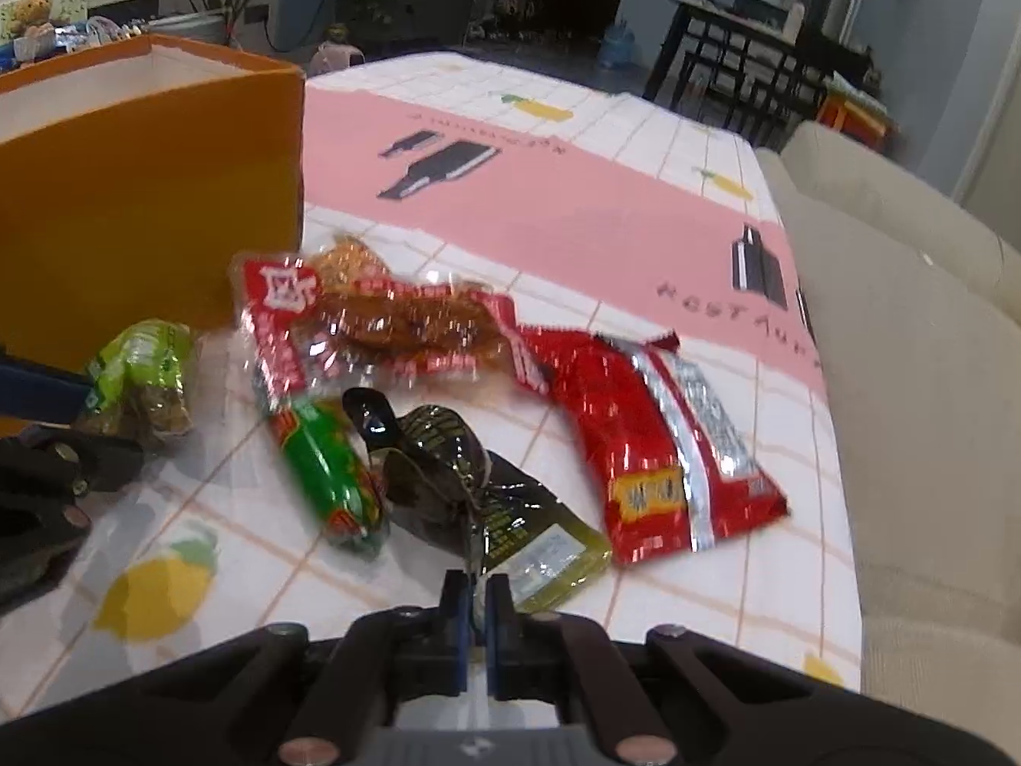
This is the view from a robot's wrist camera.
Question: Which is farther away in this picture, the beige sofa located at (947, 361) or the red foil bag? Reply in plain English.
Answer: Of the beige sofa and the red foil bag, the more remote from the camera is the beige sofa.

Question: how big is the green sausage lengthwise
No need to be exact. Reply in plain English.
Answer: Lengthwise, the green sausage comes in at around 2 inches.

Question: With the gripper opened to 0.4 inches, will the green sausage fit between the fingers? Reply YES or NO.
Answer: NO

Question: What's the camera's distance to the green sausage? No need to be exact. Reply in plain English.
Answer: From the lens, the green sausage is about 7 inches away.

